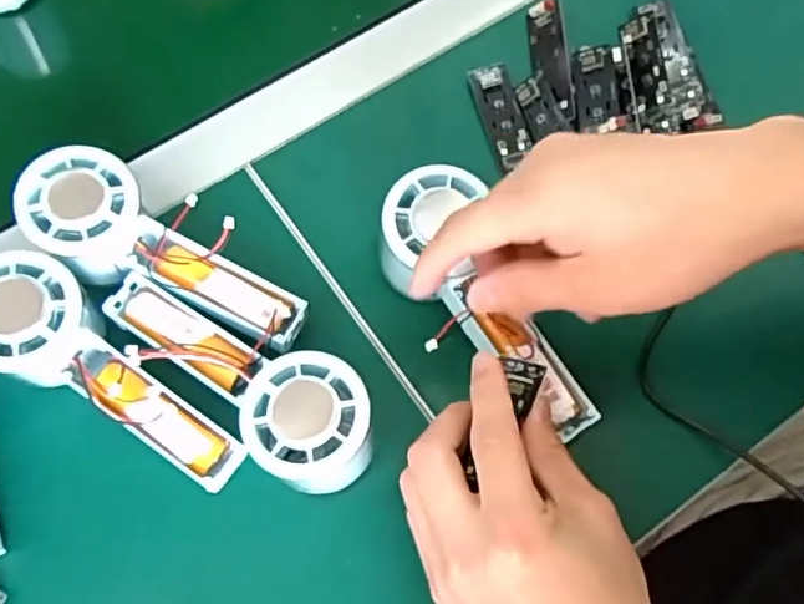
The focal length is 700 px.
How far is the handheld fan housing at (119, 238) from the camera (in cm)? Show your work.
Edge pixels: (28, 166), (281, 353)
Real size ≈ 16.4 cm
Apparent size = √((281 - 28)² + (353 - 166)²) = 315 px
Depth = focal length · real size / apparent size = 700 · 16.4 / 315 = 36.4 cm
